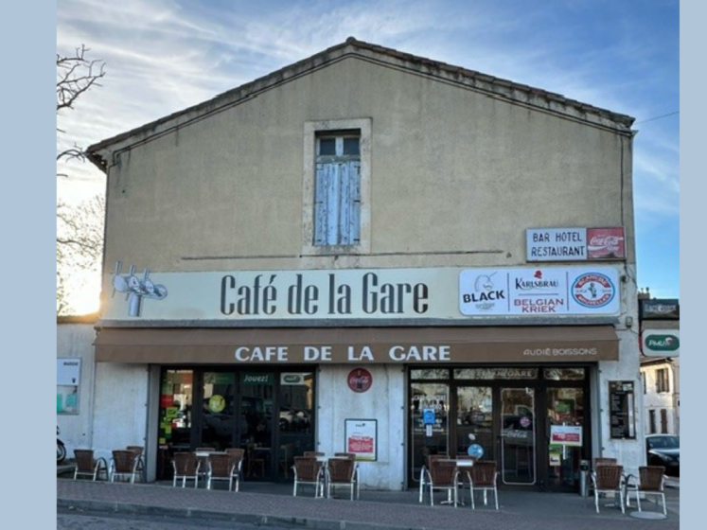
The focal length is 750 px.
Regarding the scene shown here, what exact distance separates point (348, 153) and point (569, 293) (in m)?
5.44

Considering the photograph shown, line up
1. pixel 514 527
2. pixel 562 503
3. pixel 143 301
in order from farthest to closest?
pixel 143 301, pixel 562 503, pixel 514 527

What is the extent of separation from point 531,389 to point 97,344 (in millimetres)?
8970

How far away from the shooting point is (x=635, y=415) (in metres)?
14.2

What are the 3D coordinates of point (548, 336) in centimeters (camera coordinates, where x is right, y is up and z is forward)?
(370, -136, 1428)

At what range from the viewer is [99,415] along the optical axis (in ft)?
53.0

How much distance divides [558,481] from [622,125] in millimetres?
7183

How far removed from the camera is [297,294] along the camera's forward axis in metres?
15.6

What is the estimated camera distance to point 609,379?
14.4 meters

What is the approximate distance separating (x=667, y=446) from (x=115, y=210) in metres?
17.9

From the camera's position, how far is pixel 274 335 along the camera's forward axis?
15286mm

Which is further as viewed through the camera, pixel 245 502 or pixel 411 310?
pixel 411 310

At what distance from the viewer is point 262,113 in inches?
646

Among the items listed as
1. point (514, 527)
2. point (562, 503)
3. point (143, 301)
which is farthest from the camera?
point (143, 301)

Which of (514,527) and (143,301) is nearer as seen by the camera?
(514,527)

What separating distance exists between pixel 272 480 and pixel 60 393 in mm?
5220

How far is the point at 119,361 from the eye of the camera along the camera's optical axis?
50.8 feet

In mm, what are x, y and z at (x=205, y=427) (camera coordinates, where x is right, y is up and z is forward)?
(-3170, -3486, 16182)

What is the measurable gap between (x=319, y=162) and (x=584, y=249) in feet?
18.9

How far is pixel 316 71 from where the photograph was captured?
16.3 meters

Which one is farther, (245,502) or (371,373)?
(371,373)

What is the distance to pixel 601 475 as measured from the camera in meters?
13.0

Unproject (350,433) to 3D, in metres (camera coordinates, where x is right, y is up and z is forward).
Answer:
(-0.06, -3.38, 15.08)
